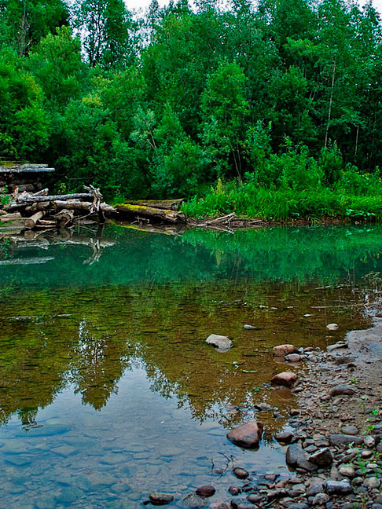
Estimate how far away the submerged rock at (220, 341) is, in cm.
570.7
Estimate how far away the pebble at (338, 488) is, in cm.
293.6
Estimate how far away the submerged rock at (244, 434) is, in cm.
365.0
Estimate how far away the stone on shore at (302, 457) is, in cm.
333.0
